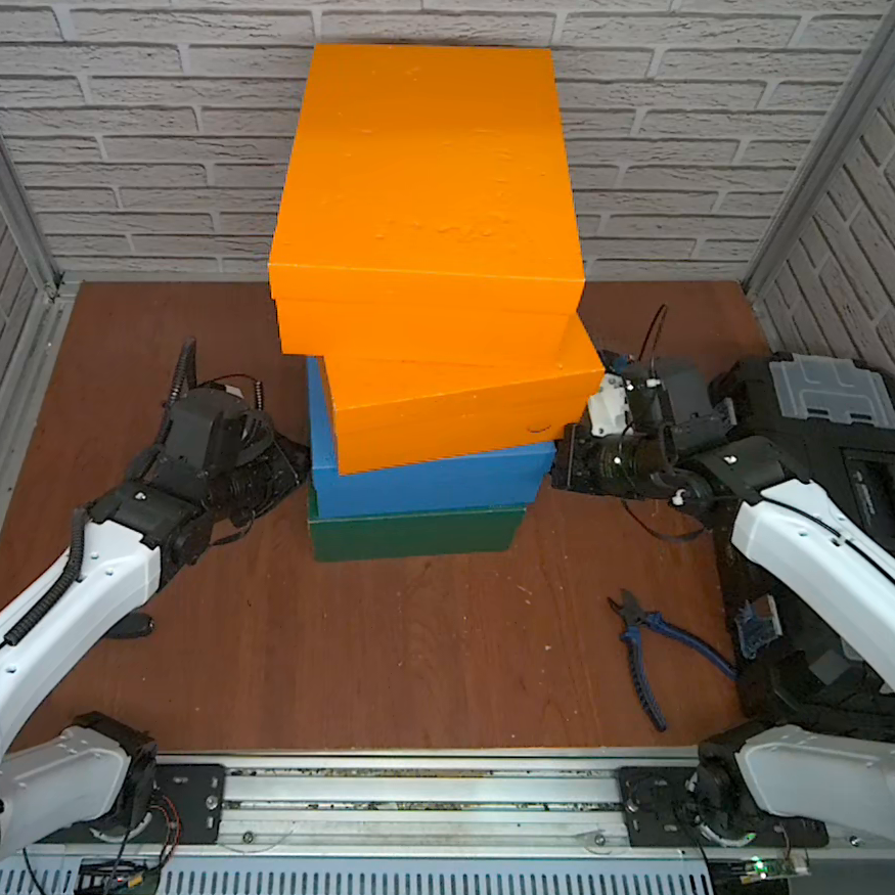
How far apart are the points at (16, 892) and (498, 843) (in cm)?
47.0
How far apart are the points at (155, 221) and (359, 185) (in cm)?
63.8
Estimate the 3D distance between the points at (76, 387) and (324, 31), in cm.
61.7
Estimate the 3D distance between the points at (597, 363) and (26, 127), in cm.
85.2
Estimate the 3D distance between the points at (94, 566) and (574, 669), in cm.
57.4
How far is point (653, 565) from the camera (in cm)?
93.0
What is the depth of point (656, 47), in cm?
96.5
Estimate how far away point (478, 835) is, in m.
0.748
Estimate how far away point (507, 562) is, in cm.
93.1
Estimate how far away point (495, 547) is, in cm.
93.3
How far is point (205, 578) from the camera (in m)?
0.912
